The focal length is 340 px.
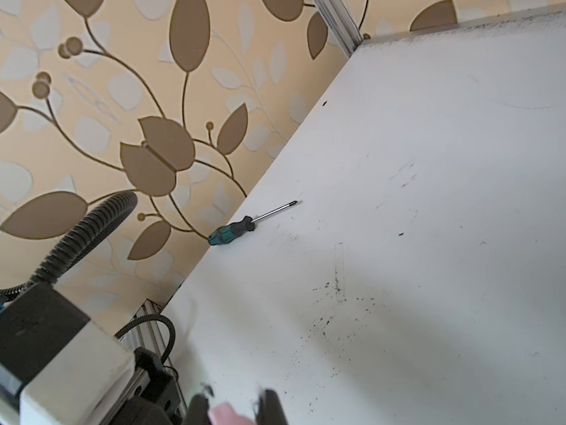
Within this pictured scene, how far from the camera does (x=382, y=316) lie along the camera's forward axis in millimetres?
398

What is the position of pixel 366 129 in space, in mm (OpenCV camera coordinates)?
(134, -129, 600)

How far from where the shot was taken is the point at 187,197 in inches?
28.71

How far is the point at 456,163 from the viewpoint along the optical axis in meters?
0.46

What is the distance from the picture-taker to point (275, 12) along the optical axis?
729 millimetres

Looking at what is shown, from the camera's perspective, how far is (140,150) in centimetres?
65.0

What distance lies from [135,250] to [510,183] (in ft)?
2.10

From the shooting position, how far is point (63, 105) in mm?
557

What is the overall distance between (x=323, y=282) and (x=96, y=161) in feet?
1.55

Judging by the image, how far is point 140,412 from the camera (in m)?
0.16

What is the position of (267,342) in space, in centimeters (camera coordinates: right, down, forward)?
(-2.4, 17.0, 47.1)

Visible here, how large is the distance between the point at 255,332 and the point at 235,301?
0.265 ft

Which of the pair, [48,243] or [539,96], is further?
[48,243]

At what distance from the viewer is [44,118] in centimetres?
54.5

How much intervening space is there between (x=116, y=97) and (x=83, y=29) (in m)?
0.11

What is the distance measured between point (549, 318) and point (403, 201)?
0.19 m

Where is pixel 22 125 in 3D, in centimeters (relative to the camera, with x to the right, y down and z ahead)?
(-45.4, -14.3, 53.0)

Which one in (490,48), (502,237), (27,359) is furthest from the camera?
(490,48)

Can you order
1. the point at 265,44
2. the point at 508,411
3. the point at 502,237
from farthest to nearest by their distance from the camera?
the point at 265,44 → the point at 502,237 → the point at 508,411

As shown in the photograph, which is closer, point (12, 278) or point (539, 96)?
point (539, 96)

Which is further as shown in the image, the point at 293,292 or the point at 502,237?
the point at 293,292

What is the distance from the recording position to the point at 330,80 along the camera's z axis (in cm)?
84.8

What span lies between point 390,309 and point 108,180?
0.54 metres
